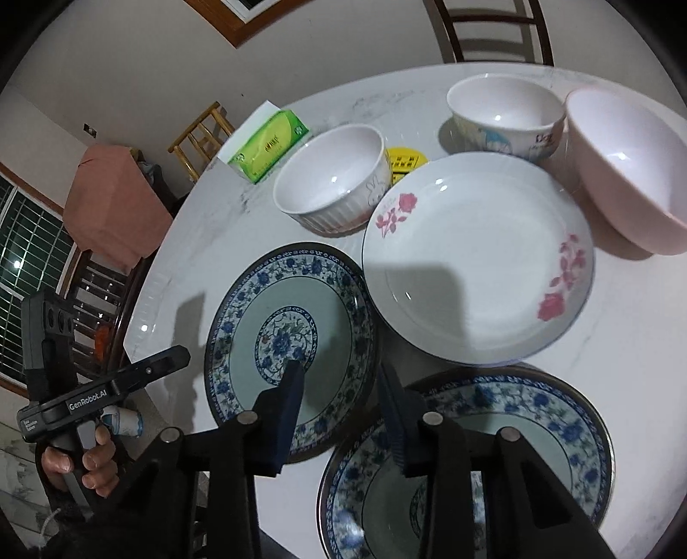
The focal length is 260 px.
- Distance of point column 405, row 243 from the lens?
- 0.209 m
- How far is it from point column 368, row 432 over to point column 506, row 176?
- 0.218 m
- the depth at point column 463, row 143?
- 0.226 m
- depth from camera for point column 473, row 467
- 0.062 m
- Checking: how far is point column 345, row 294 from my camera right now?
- 0.211 m
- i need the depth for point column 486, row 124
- 0.145 m
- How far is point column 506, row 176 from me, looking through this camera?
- 0.166 m
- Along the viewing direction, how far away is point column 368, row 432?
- 0.153 m
